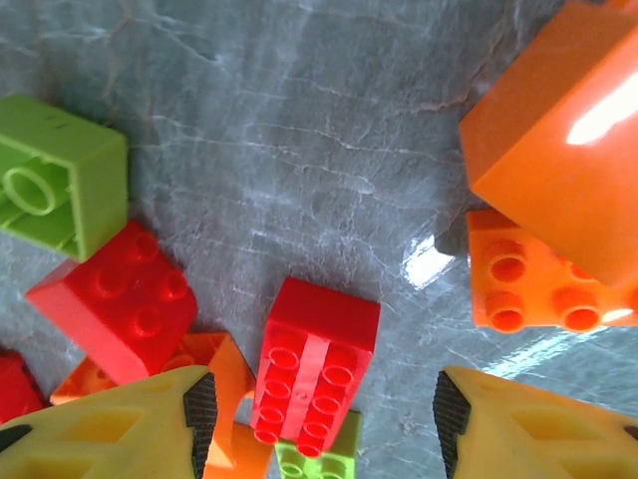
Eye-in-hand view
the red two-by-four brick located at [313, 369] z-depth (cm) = 11.5
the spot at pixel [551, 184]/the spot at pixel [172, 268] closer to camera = spot at pixel [551, 184]
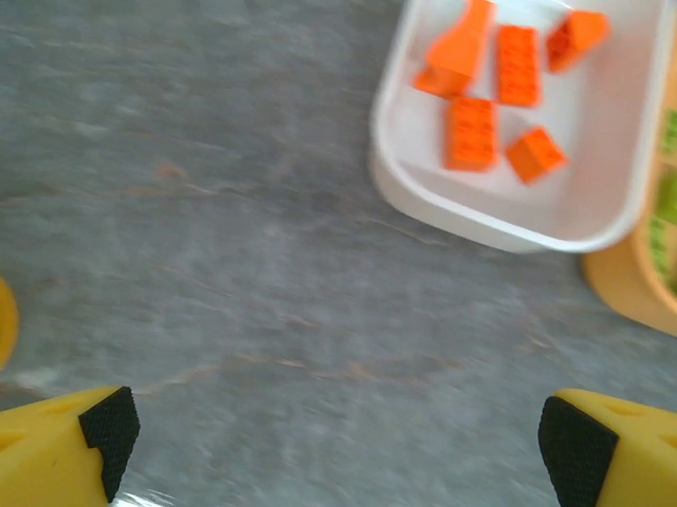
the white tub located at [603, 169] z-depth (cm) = 27.0
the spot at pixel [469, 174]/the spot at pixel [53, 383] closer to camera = spot at pixel [53, 383]
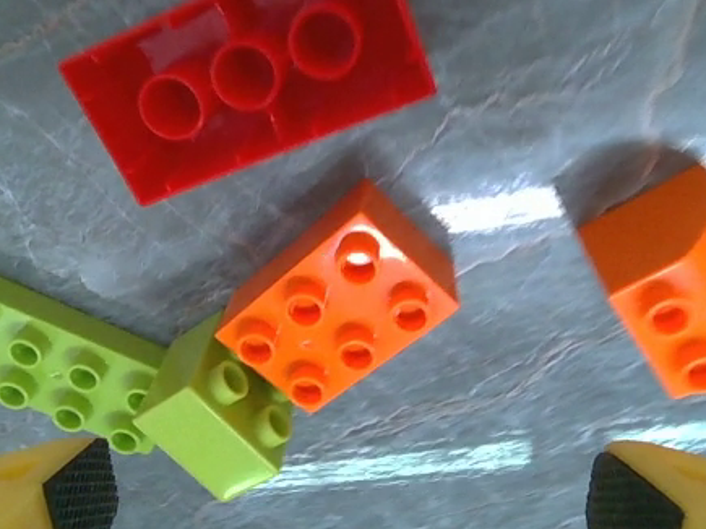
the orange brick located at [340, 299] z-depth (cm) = 14.1
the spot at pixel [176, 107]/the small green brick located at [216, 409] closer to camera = spot at pixel [176, 107]
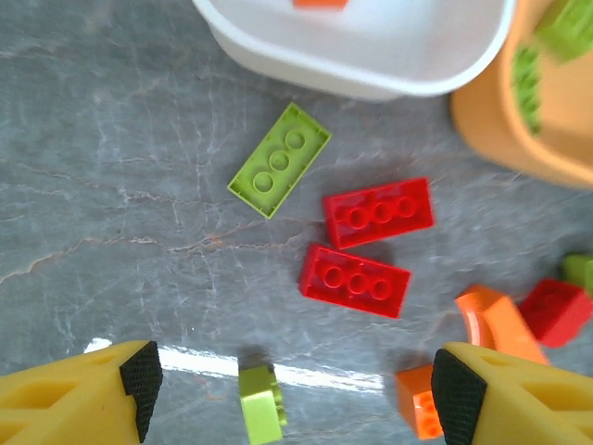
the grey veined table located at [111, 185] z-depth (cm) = 21.3
